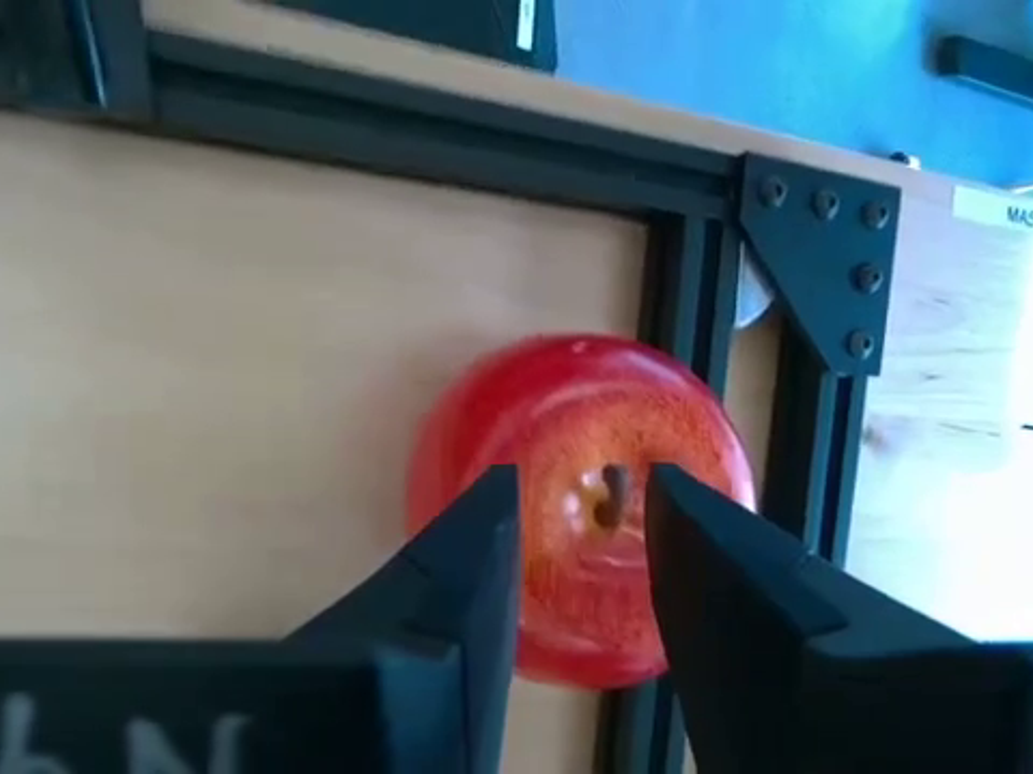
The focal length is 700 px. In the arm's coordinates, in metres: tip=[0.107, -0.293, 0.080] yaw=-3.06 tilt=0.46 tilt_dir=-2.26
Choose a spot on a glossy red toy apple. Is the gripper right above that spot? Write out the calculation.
Glossy red toy apple: at (577, 407)
Spot straight below the gripper: (435, 443)
Gap right in the picture ~ 0.015 m
Gap up in the picture ~ 0.014 m
Picture right, in the arm's axes = (cos(yaw), sin(yaw)) = (cos(-3.06), sin(-3.06)) = (-0.997, -0.082)
Picture up, in the arm's axes = (-sin(yaw), cos(yaw)) = (0.082, -0.997)
Move = gap right * picture right + gap up * picture up = 0.015 * (-0.997, -0.082) + 0.014 * (0.082, -0.997) = (-0.014, -0.015) m
New position = tip + move = (0.107, -0.293) + (-0.014, -0.015) = (0.093, -0.308) m
Distance to move = sqrt((-0.014)**2 + (-0.015)**2) = 0.021 m
Lined up (within 0.02 m)? 0.021 >= 0.02, so no
